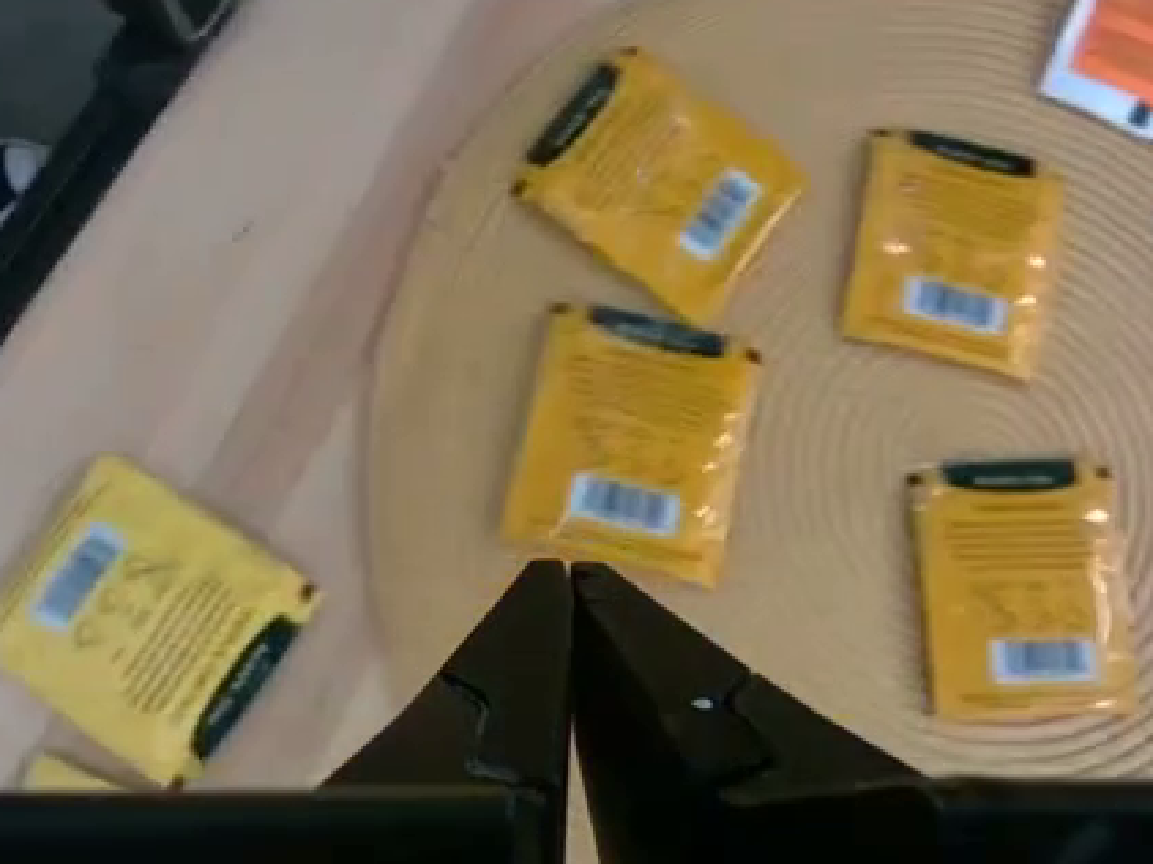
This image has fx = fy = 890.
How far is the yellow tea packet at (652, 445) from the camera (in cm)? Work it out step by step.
Actual span ≈ 6.3 cm
Edges: (530, 418), (738, 464)
Span in pixels = √((738 - 530)² + (464 - 418)²) = 213 px
Distance from the camera = focal length × actual span / span in pixels = 890 × 6.3 / 213 = 26.3 cm
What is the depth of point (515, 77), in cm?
28.3
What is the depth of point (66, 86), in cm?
114.1
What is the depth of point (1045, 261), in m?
0.280
